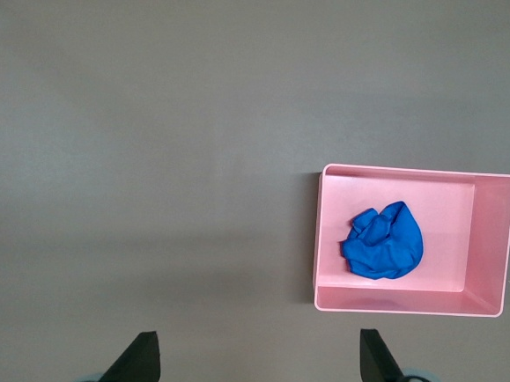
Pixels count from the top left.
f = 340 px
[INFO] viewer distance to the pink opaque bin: 656 mm
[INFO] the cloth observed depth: 624 mm
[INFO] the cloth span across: 151 mm
